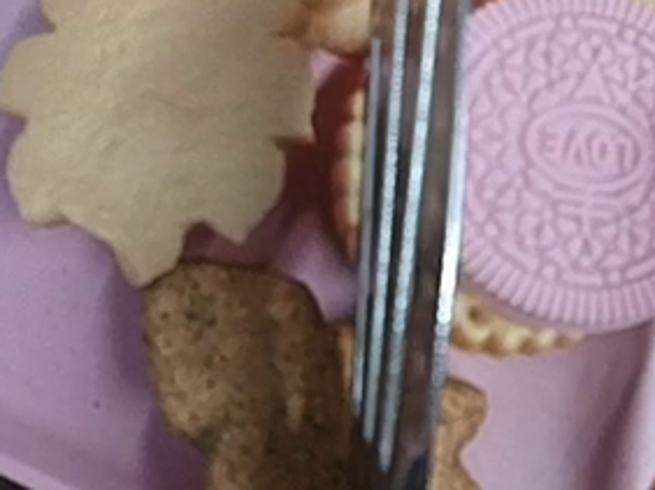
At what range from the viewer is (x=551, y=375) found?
0.11 m

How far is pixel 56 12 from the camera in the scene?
0.327 feet

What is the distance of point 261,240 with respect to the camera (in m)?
0.11

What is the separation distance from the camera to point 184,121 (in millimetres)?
102

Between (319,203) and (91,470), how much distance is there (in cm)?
4.8

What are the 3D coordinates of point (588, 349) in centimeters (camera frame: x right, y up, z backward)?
(3.8, -1.5, -10.8)

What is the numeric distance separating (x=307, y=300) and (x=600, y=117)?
4.4 cm

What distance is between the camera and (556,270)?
9.3cm

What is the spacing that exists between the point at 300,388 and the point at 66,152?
0.04 meters

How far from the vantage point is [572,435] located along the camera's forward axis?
0.11 meters

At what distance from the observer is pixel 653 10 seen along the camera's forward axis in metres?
0.10

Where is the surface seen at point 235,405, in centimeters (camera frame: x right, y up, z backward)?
(-1.2, -2.0, -9.9)

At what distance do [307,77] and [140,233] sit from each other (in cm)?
2.9

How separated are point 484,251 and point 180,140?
1.65 inches

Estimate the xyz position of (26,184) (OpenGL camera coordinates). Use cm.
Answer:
(-3.9, 0.9, -9.8)

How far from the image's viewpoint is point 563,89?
95 millimetres

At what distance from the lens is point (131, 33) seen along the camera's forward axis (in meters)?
0.10

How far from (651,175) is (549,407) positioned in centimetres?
3.6
